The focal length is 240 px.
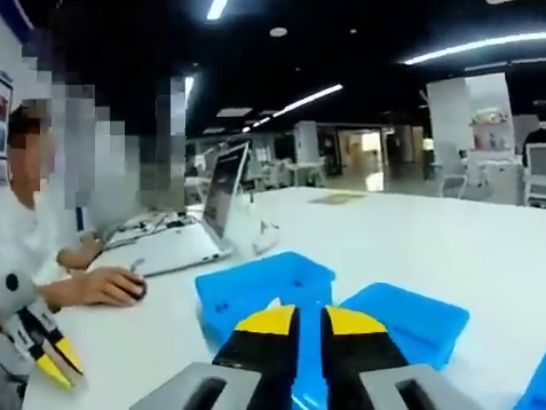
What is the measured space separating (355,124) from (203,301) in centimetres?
458.0

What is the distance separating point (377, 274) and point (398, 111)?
4520 mm

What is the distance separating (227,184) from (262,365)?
54.9 centimetres

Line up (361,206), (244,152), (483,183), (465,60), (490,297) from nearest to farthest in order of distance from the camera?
(490,297) < (244,152) < (361,206) < (483,183) < (465,60)

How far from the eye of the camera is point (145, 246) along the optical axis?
2.168 ft

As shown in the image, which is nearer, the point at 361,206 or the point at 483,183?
the point at 361,206

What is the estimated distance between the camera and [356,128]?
4240 mm

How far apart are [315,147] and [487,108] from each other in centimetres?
322.6

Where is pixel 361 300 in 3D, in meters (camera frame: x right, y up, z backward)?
(0.090, -0.103, -0.229)

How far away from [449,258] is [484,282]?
107 millimetres

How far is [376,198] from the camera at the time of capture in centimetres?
94.1

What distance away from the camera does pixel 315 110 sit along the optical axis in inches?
174.26

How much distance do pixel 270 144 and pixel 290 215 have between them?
159.30 inches

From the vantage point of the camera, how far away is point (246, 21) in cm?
224.4

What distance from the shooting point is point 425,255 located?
0.379 metres

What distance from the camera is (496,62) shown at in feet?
7.328

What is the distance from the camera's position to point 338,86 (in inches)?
164.31

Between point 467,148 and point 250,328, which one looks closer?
point 250,328

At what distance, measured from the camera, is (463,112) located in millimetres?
2730

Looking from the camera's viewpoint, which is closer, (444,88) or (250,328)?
(250,328)

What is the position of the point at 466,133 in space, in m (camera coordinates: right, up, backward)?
(2.952, 1.100, -2.725)

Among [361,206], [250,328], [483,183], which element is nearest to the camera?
[250,328]

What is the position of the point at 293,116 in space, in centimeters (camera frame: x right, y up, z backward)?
(37.7, 175.6, -454.9)
